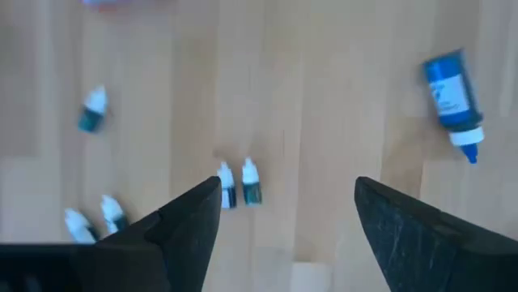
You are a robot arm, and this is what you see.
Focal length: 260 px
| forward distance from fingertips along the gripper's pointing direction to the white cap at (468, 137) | 15.7 cm. |
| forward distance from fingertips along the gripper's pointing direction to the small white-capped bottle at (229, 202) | 14.2 cm. |
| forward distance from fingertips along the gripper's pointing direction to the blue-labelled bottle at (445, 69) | 17.3 cm. |
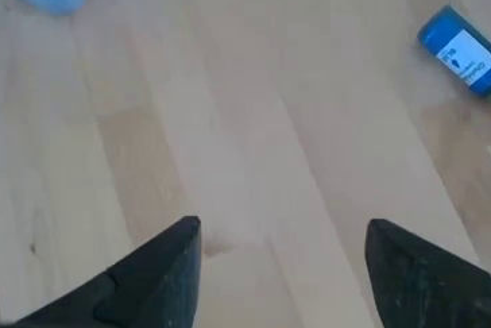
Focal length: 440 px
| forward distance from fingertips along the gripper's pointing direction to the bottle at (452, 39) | 25.7 cm. |
